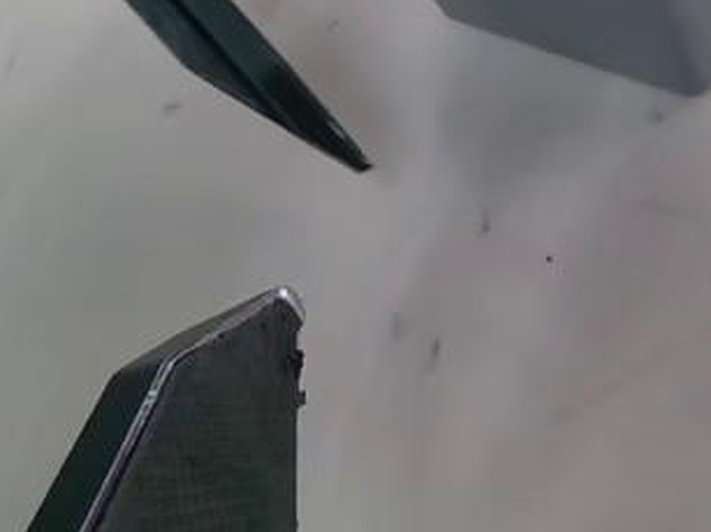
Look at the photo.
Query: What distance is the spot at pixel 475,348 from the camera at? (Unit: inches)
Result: I'd say 6.9 inches.
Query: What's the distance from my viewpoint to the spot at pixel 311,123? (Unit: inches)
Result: 7.3 inches from the camera.
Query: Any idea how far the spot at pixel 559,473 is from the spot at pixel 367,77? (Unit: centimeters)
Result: Around 10.0 centimeters, point to point.
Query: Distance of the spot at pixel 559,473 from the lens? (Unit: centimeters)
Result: The depth is 16.1 centimeters.
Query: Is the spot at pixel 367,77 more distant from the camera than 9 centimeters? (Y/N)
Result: Y
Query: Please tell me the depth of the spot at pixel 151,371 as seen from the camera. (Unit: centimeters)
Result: 8.7 centimeters from the camera.
